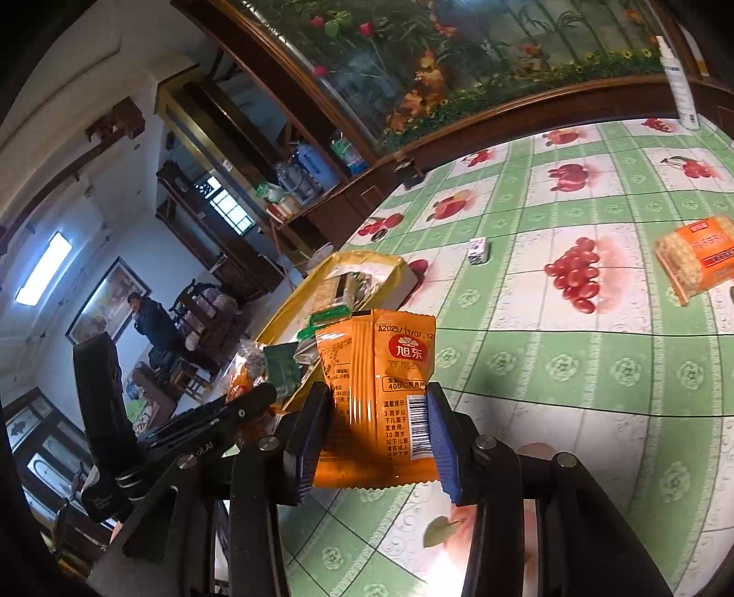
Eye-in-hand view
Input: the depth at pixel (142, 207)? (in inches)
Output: ~137.0 inches
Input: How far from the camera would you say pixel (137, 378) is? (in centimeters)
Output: ~317.0 centimeters
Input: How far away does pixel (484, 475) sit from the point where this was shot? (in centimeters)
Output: ~6.1 centimeters
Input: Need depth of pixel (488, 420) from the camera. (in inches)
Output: ~6.7 inches
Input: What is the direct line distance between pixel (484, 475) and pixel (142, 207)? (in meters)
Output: ~5.746 meters
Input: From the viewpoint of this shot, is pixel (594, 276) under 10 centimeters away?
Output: no
